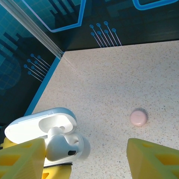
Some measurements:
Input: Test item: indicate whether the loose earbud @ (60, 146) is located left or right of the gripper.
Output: Left.
